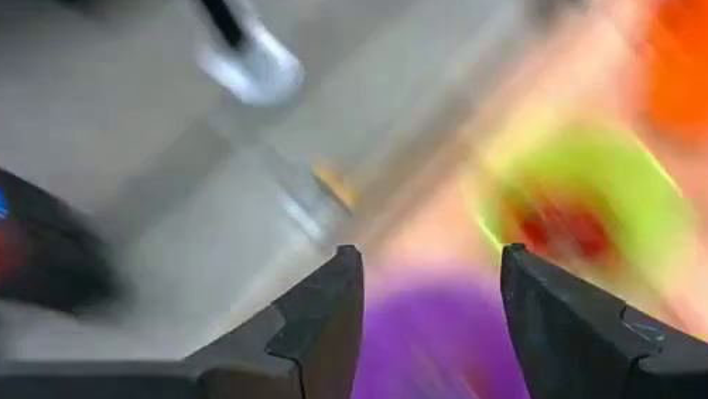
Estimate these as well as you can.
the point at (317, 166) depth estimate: 5 feet
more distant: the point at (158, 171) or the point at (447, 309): the point at (158, 171)
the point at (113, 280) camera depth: 5 feet
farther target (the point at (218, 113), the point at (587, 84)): the point at (218, 113)
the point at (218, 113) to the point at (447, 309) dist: 5 feet
